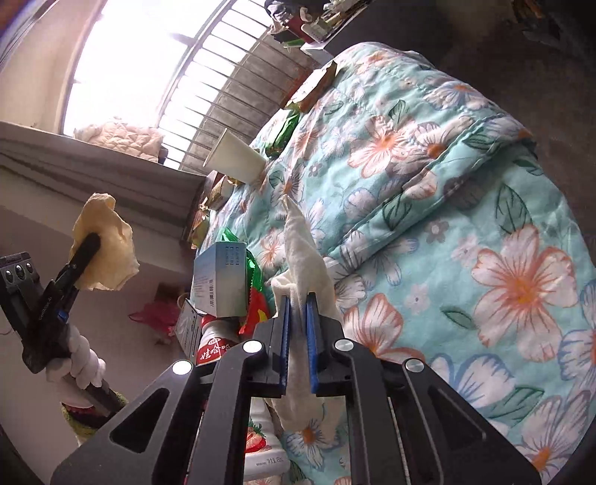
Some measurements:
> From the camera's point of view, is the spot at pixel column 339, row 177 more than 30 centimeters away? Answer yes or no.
No
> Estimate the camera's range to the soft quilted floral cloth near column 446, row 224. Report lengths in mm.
116 millimeters
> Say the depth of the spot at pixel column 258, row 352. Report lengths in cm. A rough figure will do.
8 centimeters
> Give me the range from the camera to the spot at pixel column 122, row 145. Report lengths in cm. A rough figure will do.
135 centimeters
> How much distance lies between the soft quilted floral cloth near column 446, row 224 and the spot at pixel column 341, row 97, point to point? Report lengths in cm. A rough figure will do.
20 centimeters
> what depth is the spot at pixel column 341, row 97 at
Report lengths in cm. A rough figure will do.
23 centimeters
